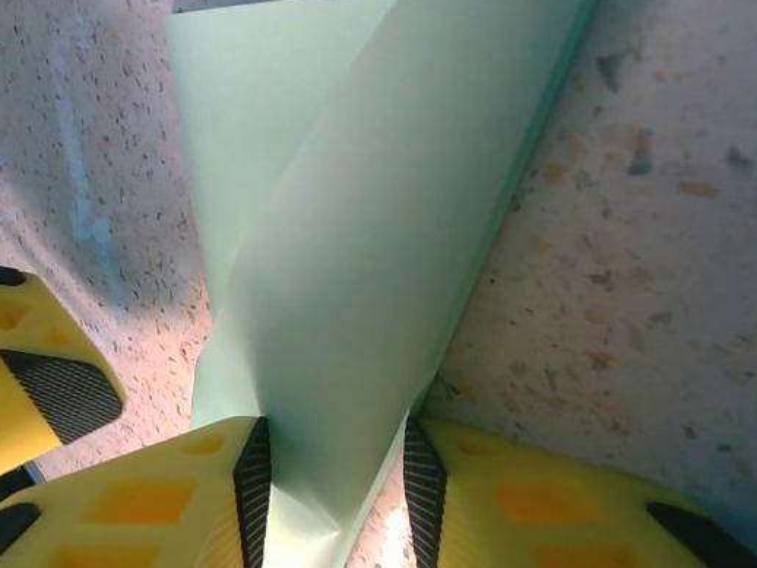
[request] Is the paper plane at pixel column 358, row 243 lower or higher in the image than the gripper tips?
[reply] The paper plane at pixel column 358, row 243 is higher in the image.
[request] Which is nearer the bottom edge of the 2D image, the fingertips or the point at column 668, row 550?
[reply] The point at column 668, row 550 is closer to the bottom edge than the fingertips.
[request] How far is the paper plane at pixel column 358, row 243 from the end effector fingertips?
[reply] My estimate: 1.4 in.
